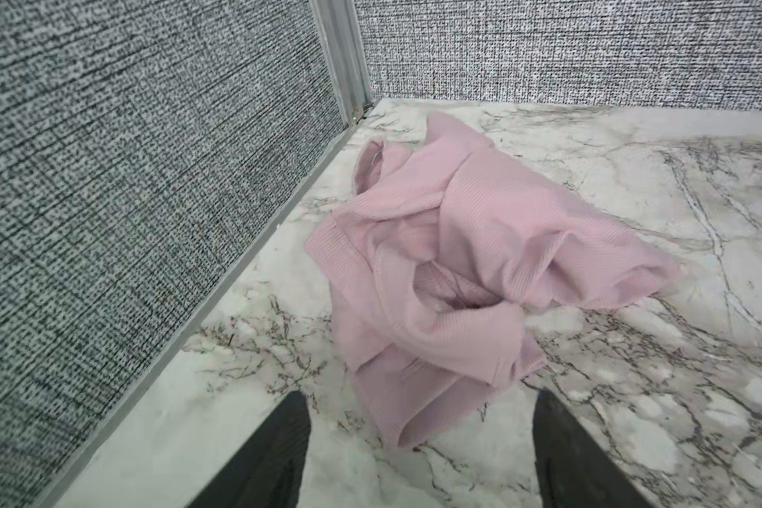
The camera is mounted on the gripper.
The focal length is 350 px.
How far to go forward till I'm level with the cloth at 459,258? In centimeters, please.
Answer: 12.2 centimeters
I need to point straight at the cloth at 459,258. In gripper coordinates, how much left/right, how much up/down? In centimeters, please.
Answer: 3.0 centimeters to the right, 3.5 centimeters down
